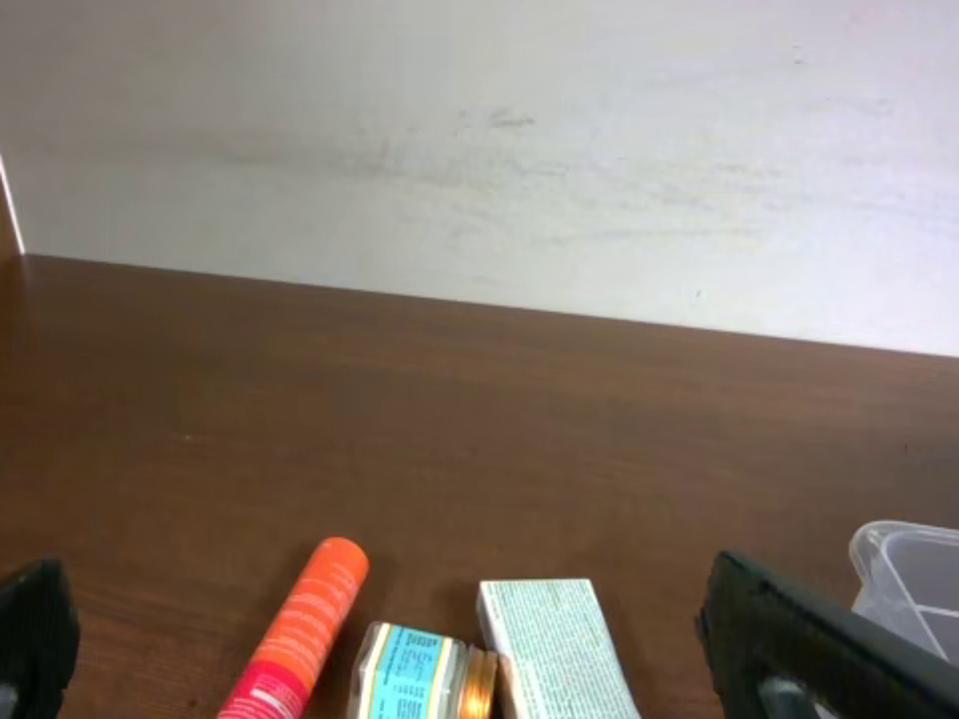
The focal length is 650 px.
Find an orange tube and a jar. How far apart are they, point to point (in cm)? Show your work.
Orange tube: at (276, 686), depth: about 24.0 cm
Jar: at (422, 676), depth: about 23.8 cm
Gap across the image: about 5.4 cm
Depth gap = 24.0 - 23.8 = 0.2 cm
Straight-line distance = sqrt(gap across the image^2 + depth gap^2) = sqrt(5.4^2 + 0.2^2) = 5.4 cm
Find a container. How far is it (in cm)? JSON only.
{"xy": [946, 578], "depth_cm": 27.7}
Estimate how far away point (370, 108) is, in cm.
57.0
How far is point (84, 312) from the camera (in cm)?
59.6
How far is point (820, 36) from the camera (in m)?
0.48
